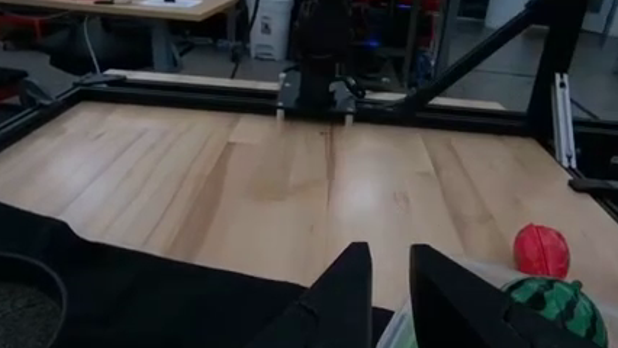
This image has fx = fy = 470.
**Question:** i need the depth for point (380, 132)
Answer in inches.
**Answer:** 29

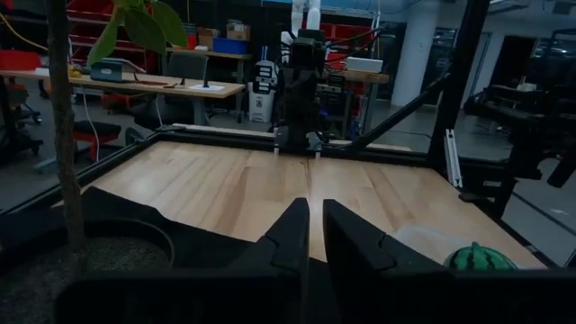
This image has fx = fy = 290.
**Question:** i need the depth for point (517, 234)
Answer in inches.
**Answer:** 20

